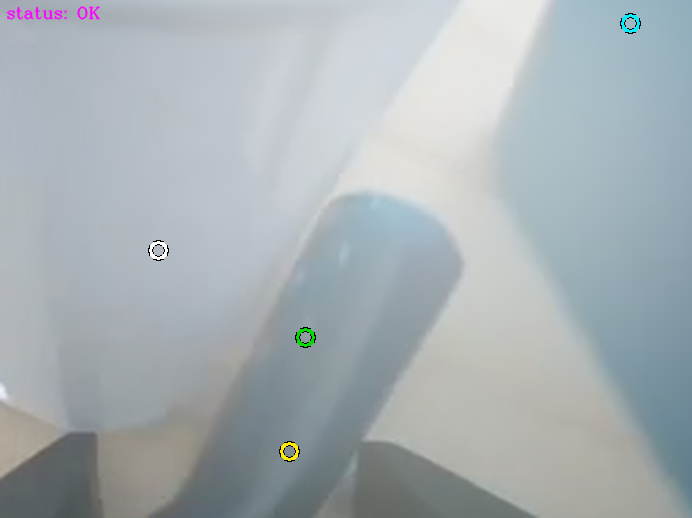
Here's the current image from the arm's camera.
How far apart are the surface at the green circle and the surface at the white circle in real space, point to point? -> 2.8 cm
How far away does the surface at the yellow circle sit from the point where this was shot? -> 9.0 cm
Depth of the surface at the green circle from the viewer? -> 9.2 cm
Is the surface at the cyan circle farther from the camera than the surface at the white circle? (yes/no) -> yes
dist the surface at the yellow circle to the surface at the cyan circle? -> 5.9 cm
